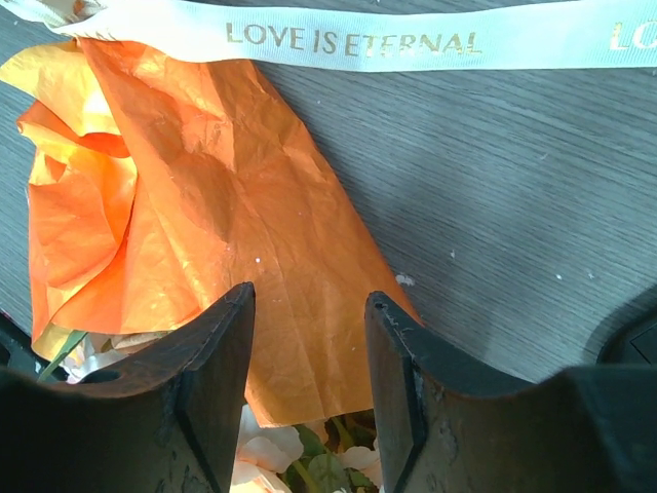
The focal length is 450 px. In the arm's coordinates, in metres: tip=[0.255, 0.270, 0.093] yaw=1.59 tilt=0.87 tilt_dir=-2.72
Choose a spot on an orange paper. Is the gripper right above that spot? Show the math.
Orange paper: at (188, 197)
Going straight down, the gripper lands at: (330, 288)
Offset right in the picture ≈ -0.049 m
Offset up in the picture ≈ 0.034 m
Picture right, in the arm's axes = (cos(yaw), sin(yaw)) = (cos(1.59), sin(1.59)) = (-0.019, 1.000)
Picture up, in the arm's axes = (-sin(yaw), cos(yaw)) = (-1.000, -0.019)
Move = offset right · picture right + offset up · picture up = -0.049 · (-0.019, 1.000) + 0.034 · (-1.000, -0.019) = (-0.033, -0.050) m
New position = tip + move = (0.255, 0.270) + (-0.033, -0.050) = (0.222, 0.220) m
Length of the move = √((-0.033)² + (-0.050)²) = 0.060 m
Lined up (within 0.02 m)? 0.060 ≥ 0.02, so no
